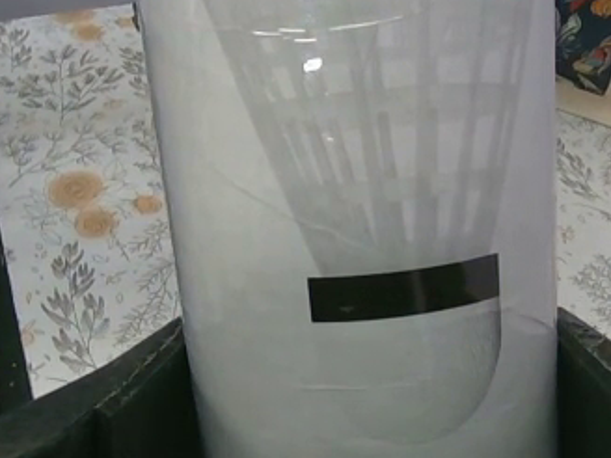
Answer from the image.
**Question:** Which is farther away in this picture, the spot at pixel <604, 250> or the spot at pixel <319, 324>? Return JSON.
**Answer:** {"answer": "spot at pixel <604, 250>"}

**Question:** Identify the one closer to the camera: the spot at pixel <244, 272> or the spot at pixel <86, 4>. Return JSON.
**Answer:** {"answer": "spot at pixel <244, 272>"}

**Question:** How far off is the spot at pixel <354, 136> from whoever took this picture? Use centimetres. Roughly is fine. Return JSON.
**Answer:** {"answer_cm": 9}

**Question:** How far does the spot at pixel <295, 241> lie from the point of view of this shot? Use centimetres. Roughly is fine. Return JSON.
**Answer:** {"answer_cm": 9}

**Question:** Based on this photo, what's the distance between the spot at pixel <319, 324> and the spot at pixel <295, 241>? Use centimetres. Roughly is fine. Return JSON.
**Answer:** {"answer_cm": 1}

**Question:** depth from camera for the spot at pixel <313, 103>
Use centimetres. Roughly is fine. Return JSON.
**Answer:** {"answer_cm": 9}

